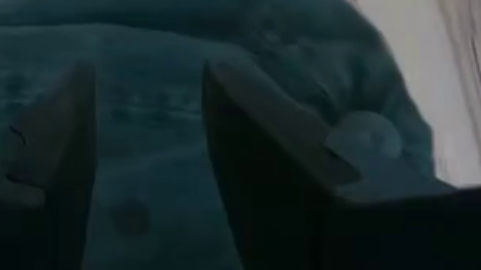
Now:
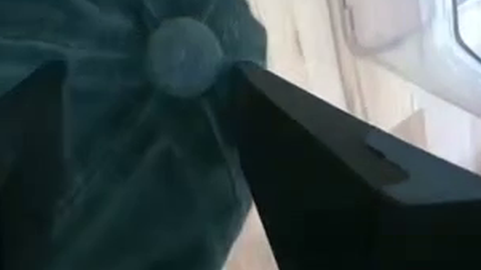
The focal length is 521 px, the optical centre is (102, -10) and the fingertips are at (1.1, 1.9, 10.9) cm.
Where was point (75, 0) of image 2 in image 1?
[276, 91]
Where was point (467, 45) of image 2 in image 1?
out of view
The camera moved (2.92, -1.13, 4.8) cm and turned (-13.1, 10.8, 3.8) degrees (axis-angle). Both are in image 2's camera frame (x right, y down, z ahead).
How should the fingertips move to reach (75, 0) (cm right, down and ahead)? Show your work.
In image 1: (276, 91)
Lens distortion: small
With the camera's turn undone = (276, 91) rotated by (13.1, -10.8, -3.8) degrees = (172, -39)
Parallax in x = 172 - 75 = 97 px
Pixels from centre = 172 - 102 = 70 px
Depth = (focal length * move right - pixels from centre * move ahead) / parallax = (521 * 2.92 - 70 * 4.8) / 97 = (1521.32 - 336) / 97 = 1185.32 / 97 = 12.2 cm
Right of the camera = (x - centre x) * depth / focal length = (75 - 102) * 12.2 / 521 = -0.6 cm
Down from the camera = (y - centre y) * depth / focal length = (0 - (-10)) * 12.2 / 521 = 0.2 cm
Offset = (right, down, depth) - fingertips = (-0.6, 0.2, 12.2) - (1.1, 1.9, 10.9) = (-1.7, -1.7, 1.3) cm
If I closed now, would that point be between the fingertips? no
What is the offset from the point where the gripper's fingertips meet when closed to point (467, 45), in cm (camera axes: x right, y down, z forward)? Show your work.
In image 1: out of view, so can't triangulate
Depth ≈ 23.2 cm
Right of the camera ≈ 16.4 cm
Down from the camera ≈ 2.5 cm
Offset = (right, down, depth) - fingertips = (16.4, 2.5, 23.2) - (1.1, 1.9, 10.9) = (15.3, 0.6, 12.3) cm
If I closed now, would that point be between the fingertips? no
